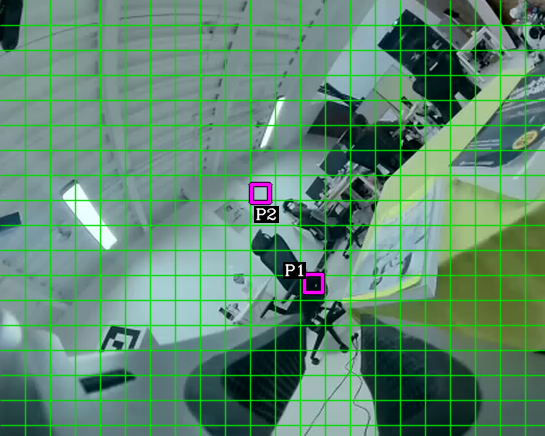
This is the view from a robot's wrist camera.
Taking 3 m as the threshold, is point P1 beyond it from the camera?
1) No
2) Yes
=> 1) No
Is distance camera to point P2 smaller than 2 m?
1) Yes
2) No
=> 2) No
